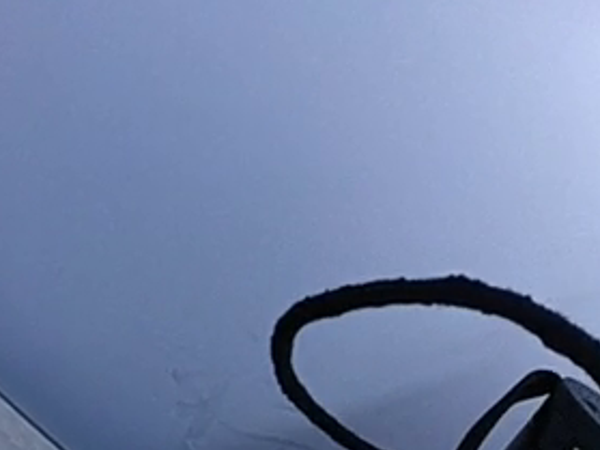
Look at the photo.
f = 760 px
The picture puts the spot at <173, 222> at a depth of seven hundred twenty-four millimetres.
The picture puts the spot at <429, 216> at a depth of six hundred eighty-one millimetres.
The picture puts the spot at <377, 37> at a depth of six hundred eighty-five millimetres.
